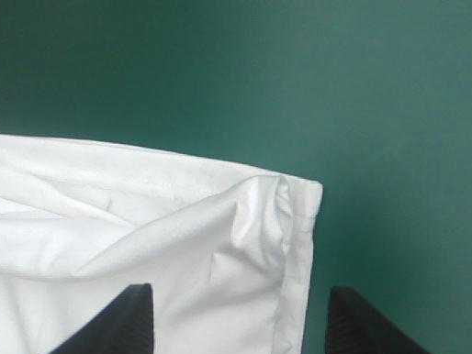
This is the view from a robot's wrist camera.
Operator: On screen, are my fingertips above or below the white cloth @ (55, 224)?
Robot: below
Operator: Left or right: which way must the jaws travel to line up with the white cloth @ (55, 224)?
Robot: left
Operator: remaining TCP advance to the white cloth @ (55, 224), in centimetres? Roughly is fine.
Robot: 11
